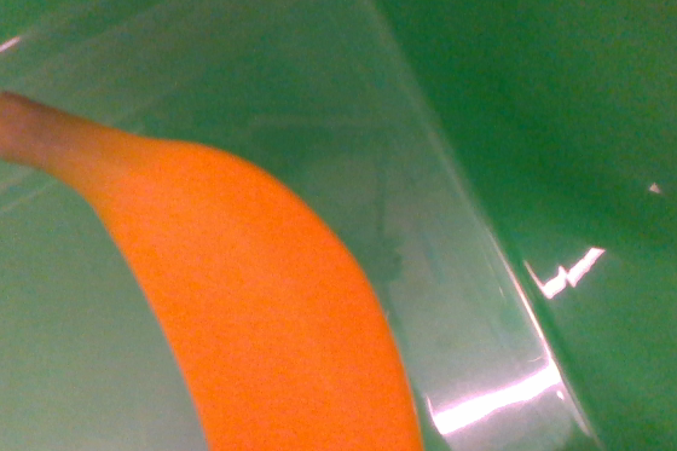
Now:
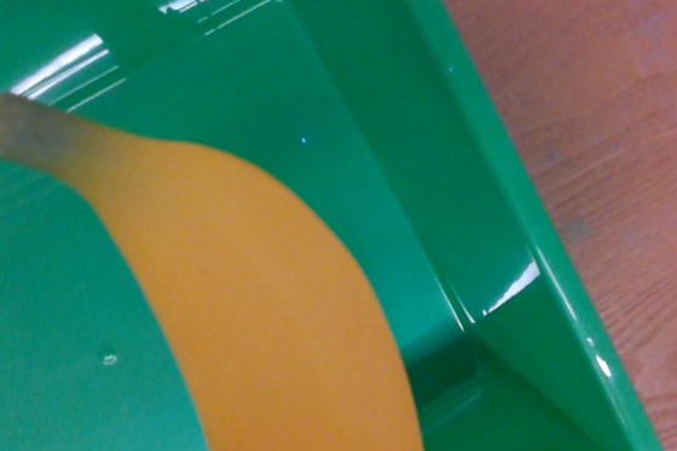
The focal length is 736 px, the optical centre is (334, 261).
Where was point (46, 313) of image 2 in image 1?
out of view
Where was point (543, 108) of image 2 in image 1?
out of view
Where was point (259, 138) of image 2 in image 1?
[270, 139]
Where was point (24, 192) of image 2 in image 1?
out of view
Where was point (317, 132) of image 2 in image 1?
[370, 128]
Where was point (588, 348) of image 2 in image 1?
out of view
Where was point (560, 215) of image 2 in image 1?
out of view
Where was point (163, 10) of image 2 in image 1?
out of view
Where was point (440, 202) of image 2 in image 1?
[622, 262]
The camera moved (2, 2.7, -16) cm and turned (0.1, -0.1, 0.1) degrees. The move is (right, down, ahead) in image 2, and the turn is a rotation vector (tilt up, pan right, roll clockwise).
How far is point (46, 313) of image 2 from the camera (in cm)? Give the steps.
In image 1: out of view, so can't triangulate
Estimated depth ≈ 37.6 cm
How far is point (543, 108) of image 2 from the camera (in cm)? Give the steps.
In image 1: out of view, so can't triangulate
Estimated depth ≈ 40.0 cm
